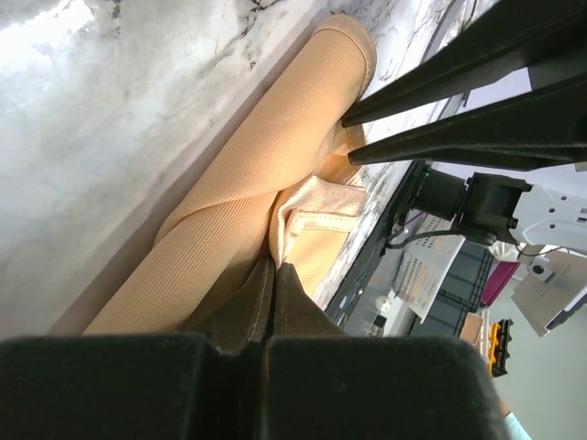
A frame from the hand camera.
[request] Using depth, how far is the point at (312, 326) from the point at (17, 148) in mm? Use a full sentence.
[reply] The estimated distance from the point at (17, 148) to the point at (312, 326) is 64 mm.
[request] Need depth of the point at (493, 28) from the camera. [mm] Use a full sentence.
[reply] The range from the camera to the point at (493, 28) is 102 mm.
[request] Is the separation between the point at (17, 148) and the camera under 40 mm?
[reply] No.
[request] Between the point at (369, 110) and the point at (380, 79), which is further from where the shot was taken? Use a full sentence.
[reply] In terms of distance to the camera, between the point at (380, 79) and the point at (369, 110) the larger belongs to the point at (380, 79).
